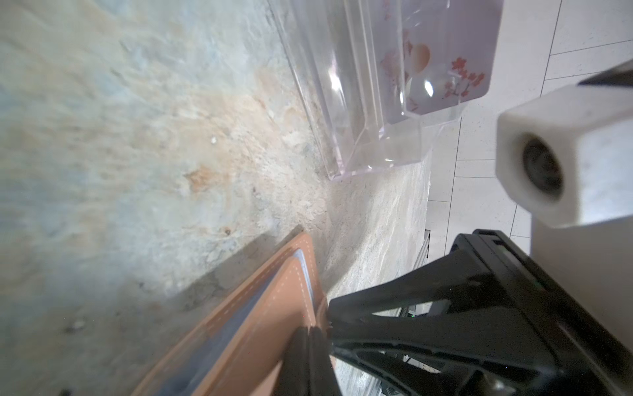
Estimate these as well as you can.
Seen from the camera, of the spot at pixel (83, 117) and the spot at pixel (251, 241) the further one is the spot at pixel (251, 241).
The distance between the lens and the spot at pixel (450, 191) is 62.4 centimeters.
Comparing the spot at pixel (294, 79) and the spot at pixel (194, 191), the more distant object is the spot at pixel (294, 79).
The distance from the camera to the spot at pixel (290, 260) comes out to 9.1 centimeters.
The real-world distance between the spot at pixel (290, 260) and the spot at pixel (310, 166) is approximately 4.1 centimeters.
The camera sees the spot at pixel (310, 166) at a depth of 10.3 centimeters.
